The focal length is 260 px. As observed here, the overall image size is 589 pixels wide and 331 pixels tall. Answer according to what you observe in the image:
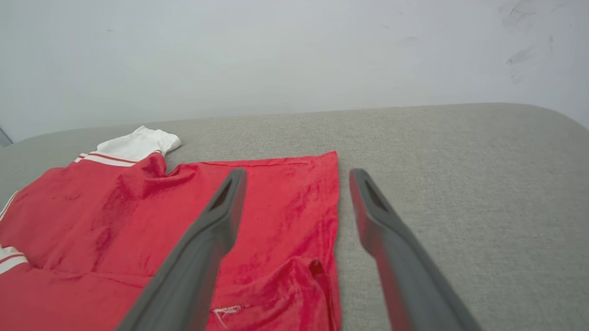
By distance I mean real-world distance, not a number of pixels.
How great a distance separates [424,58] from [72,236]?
627mm

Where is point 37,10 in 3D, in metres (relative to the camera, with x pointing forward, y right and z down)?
(0.573, -0.606, -0.364)

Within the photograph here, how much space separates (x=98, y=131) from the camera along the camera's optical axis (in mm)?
523

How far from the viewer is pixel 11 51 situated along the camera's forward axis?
2.133ft

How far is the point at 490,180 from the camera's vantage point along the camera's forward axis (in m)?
0.261

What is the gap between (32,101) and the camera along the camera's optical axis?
0.739m

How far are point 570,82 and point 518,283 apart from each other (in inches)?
22.59

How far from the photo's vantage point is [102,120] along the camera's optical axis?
737 millimetres

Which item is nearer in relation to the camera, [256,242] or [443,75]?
[256,242]

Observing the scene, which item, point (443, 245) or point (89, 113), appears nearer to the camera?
point (443, 245)

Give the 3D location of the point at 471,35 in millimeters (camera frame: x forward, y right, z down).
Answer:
(485, 342, -250)

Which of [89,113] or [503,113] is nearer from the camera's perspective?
[503,113]

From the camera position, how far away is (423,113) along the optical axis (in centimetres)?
39.6

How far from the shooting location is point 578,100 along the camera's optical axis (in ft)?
1.692

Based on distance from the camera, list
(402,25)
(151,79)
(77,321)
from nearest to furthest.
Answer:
(77,321)
(402,25)
(151,79)

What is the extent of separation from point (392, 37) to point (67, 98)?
2.829 ft

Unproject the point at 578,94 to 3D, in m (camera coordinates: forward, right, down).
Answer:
(0.510, 0.595, -0.148)

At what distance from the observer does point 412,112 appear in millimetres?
405

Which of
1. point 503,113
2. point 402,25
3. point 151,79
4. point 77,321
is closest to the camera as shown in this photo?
point 77,321

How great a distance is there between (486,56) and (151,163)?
623 millimetres

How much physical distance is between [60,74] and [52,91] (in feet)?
0.247

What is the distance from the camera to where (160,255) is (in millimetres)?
235

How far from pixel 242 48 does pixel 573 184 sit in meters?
0.571
